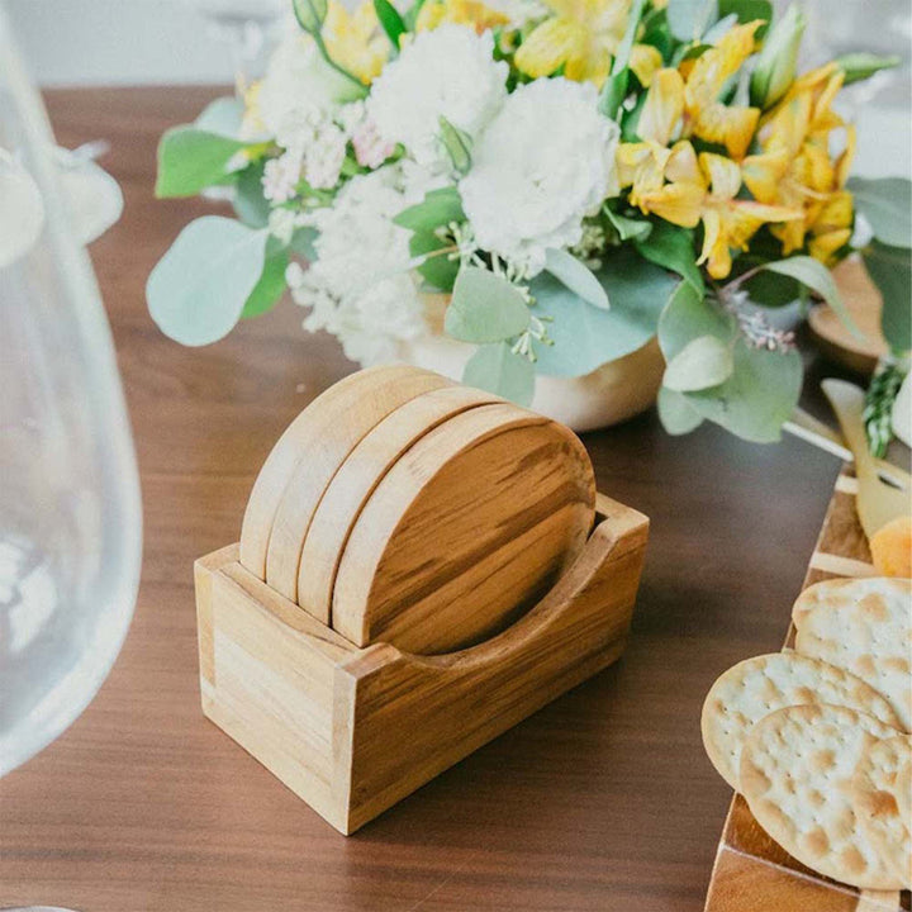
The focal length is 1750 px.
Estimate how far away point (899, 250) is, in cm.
76.3
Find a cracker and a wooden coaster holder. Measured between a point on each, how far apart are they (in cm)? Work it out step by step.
Cracker: pixel (777, 693), depth ≈ 53.3 cm
Wooden coaster holder: pixel (389, 689), depth ≈ 50.5 cm
Offset across the image ≈ 11.7 cm
Depth offset = 53.3 - 50.5 = 2.8 cm
Total distance = √(offset across the image² + depth offset²) = √(11.7² + 2.8²) = 12.0 cm
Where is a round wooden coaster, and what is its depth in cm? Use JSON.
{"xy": [464, 532], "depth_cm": 52.8}
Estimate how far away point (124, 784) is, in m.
0.530
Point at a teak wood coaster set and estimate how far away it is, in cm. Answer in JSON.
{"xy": [408, 589], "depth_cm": 51.6}
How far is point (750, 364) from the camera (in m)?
0.679
